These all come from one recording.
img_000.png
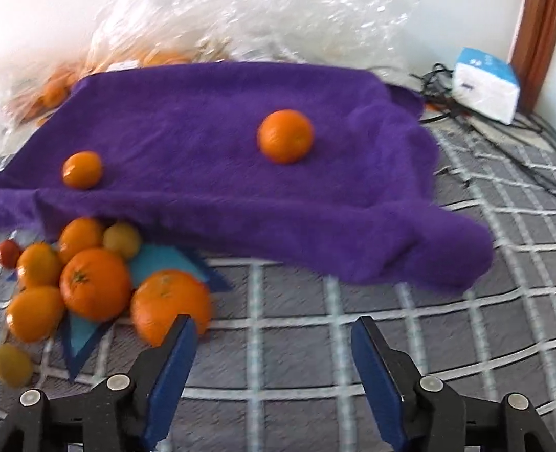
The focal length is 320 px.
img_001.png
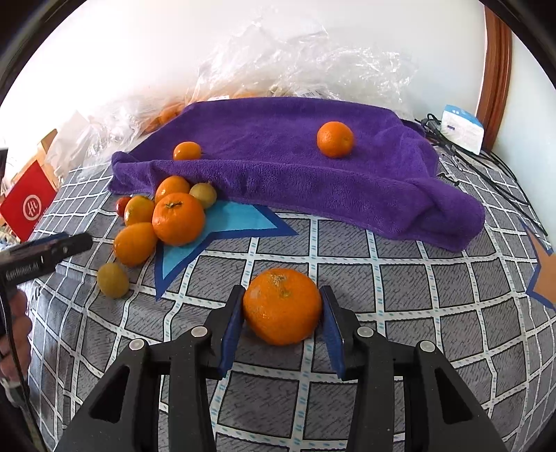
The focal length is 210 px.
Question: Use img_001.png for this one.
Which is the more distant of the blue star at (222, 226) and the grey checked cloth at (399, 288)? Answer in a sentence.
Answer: Of the two, the blue star at (222, 226) and the grey checked cloth at (399, 288), the farther is the blue star.

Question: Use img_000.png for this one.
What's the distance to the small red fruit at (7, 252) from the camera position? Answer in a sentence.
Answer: From where the picture was taken, the small red fruit at (7, 252) is about 17 cm away.

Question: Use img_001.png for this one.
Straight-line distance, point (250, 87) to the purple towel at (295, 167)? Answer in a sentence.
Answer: In the real scene, point (250, 87) and the purple towel at (295, 167) are separated by 32 cm, point to point.

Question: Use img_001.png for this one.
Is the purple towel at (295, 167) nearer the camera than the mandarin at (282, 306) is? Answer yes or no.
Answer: No.

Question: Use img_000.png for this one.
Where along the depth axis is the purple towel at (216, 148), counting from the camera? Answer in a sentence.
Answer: Measured from the camera, the purple towel at (216, 148) is 25 cm away.

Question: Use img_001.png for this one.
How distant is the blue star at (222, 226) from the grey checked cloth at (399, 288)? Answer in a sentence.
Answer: Taking depth into account, the grey checked cloth at (399, 288) and the blue star at (222, 226) are 14 cm apart.

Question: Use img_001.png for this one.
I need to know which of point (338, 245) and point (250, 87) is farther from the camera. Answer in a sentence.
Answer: Of point (338, 245) and point (250, 87), the more remote from the camera is point (250, 87).

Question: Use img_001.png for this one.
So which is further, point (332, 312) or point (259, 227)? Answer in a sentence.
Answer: Of point (332, 312) and point (259, 227), the one with the larger depth is point (259, 227).

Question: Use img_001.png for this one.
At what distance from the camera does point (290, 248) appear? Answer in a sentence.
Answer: Seen from the camera, point (290, 248) lies at a depth of 15 cm.

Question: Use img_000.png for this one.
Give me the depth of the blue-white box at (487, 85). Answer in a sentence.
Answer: The blue-white box at (487, 85) sits 30 cm from the camera.

